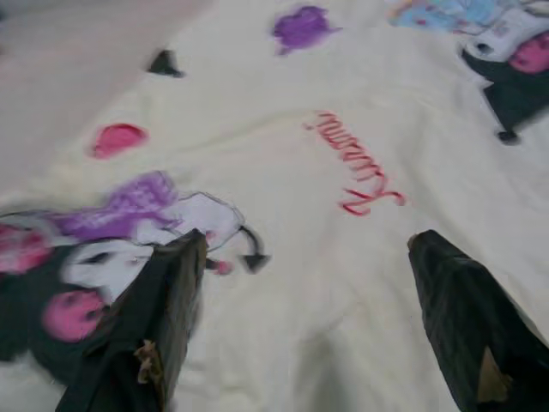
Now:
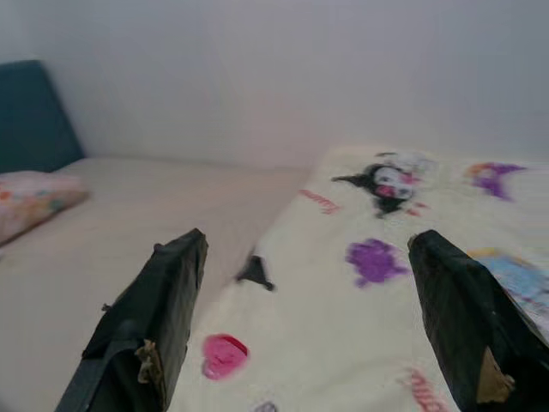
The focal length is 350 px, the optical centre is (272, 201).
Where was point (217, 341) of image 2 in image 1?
[111, 130]
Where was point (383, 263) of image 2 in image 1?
[315, 28]
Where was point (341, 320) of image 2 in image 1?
[254, 87]
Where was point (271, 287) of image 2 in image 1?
[180, 75]
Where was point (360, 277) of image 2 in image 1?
[285, 47]
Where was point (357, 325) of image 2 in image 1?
[271, 88]
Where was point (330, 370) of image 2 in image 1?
[231, 129]
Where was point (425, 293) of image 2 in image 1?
on the gripper
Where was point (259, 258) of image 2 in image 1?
[168, 52]
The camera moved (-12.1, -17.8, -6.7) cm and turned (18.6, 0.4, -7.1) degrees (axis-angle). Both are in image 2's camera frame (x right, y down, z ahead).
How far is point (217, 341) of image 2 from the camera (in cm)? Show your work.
In image 1: (111, 130)
Lens distortion: small
Without the rotation = (111, 130) rotated by (-18.6, -0.4, 7.1) degrees = (114, 225)
Disparity in y = 225 - 341 = -116 px
Pixels from centre = 225 - 201 = 24 px
Depth = (focal length * move down - pixels from centre * move ahead) / disparity = (350 * (-17.8) - 24 * (-6.7)) / (-116) = (-6230 - (-160.8)) / (-116) = -6069.2 / (-116) = 52.3 cm
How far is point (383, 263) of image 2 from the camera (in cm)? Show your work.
In image 1: (315, 28)
Lens distortion: small
Without the rotation = (315, 28) rotated by (-18.6, -0.4, 7.1) degrees = (321, 159)
Disparity in y = 159 - 263 = -104 px
Pixels from centre = 159 - 201 = -42 px
Depth = (focal length * move down - pixels from centre * move ahead) / disparity = (350 * (-17.8) - (-42) * (-6.7)) / (-104) = (-6230 - 281.4) / (-104) = -6511.4 / (-104) = 62.6 cm
